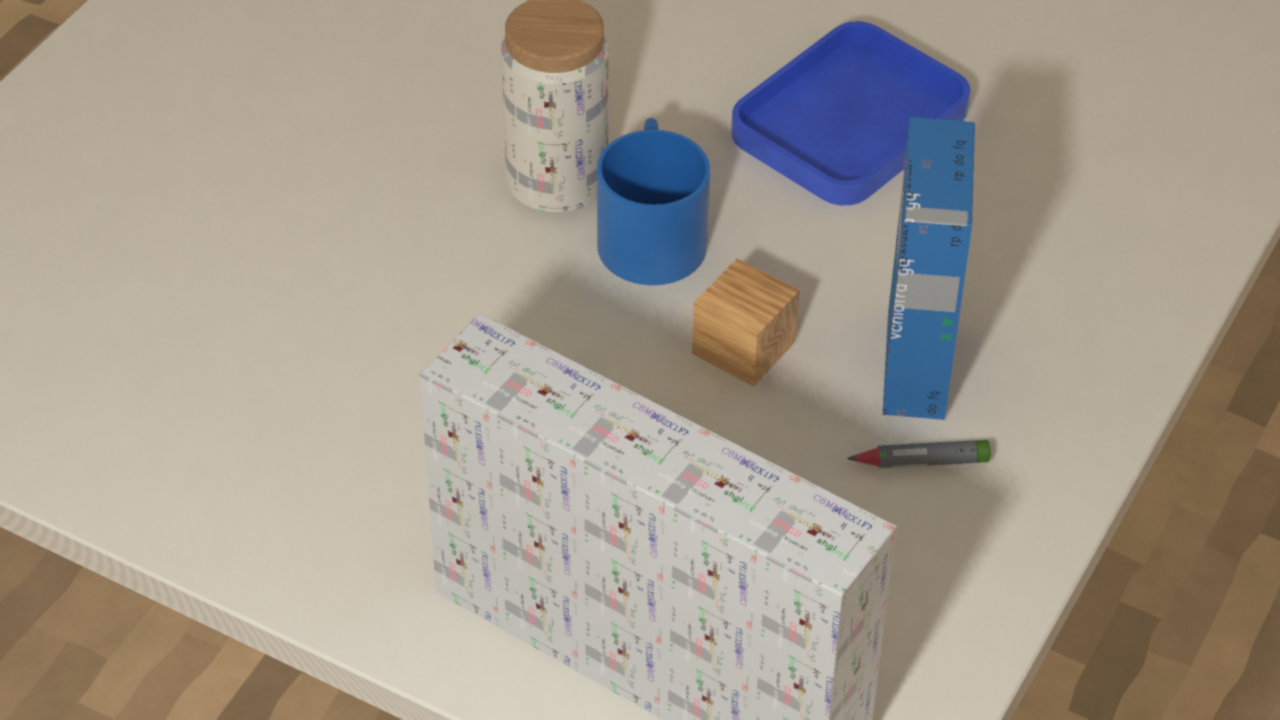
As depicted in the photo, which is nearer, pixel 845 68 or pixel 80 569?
pixel 845 68

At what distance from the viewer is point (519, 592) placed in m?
1.667

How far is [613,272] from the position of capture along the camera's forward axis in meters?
1.920

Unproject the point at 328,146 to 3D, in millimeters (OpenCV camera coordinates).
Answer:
(-230, -158, 2007)

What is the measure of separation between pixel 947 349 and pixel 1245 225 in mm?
311

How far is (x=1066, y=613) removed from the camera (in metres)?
1.746

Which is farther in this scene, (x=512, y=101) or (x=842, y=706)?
(x=512, y=101)

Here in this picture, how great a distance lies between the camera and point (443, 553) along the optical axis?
5.549 feet

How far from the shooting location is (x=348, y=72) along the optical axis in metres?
2.062

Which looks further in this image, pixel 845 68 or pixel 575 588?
pixel 845 68

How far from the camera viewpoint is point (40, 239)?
1.939m

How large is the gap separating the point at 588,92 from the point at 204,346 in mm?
318

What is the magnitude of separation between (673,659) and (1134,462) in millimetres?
383

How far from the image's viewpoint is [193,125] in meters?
2.021

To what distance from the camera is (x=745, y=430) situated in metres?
1.824

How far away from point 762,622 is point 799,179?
53.1 centimetres

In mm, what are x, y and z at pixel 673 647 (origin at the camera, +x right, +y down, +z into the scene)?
(20, 170, 1603)
